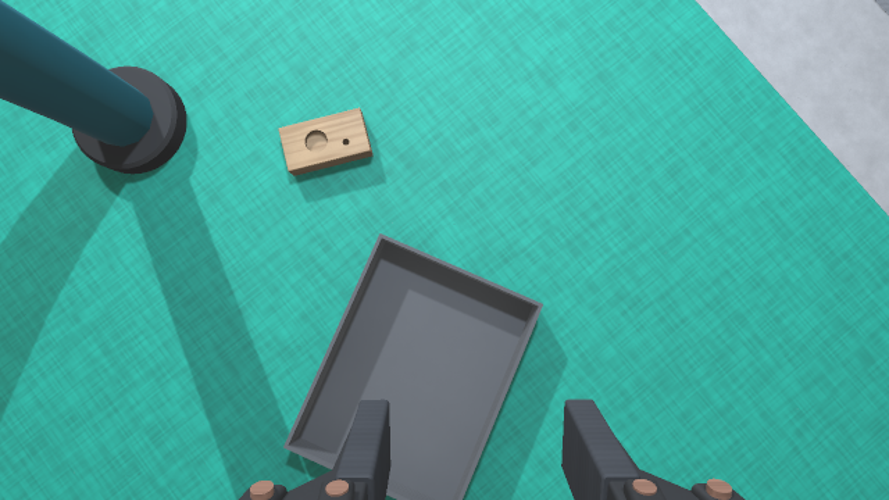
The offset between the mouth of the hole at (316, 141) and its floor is 0.6 centimeters.
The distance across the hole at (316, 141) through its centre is 1.9 centimeters.
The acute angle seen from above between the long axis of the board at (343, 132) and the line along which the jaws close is 15°.
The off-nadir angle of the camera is 6°.
